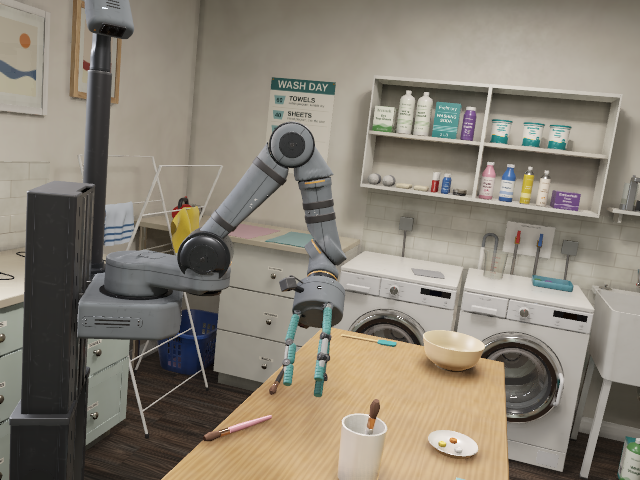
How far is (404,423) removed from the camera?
48.73 inches

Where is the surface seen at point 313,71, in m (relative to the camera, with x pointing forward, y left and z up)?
(3.514, 0.040, 1.032)

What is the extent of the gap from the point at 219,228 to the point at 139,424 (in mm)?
2044

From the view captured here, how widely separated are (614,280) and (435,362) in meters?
2.07

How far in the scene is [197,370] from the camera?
349.9cm

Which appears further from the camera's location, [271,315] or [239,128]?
[239,128]

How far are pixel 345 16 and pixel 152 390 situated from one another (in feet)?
8.02

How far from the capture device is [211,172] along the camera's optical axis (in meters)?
3.80

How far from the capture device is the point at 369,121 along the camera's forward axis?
10.538 ft

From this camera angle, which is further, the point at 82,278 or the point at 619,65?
the point at 619,65

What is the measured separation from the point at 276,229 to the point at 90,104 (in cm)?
230.4

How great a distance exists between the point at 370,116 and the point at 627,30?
1402 mm

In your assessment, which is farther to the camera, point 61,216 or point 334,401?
point 334,401

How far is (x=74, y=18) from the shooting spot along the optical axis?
2.64 metres

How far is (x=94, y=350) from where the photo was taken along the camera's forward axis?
2.38 m

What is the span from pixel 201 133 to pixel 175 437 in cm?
194.7

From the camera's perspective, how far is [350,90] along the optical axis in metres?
3.46

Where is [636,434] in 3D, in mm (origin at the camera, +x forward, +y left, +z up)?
(3222, -1778, -1093)

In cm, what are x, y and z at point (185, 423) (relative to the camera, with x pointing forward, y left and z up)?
(290.2, 68.1, -92.9)

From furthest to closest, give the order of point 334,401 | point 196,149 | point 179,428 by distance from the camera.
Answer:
point 196,149 > point 179,428 > point 334,401

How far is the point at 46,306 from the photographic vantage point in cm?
110.9

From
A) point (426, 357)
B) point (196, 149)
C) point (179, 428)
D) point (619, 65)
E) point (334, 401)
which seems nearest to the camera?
point (334, 401)

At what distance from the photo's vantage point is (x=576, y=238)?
3.20m
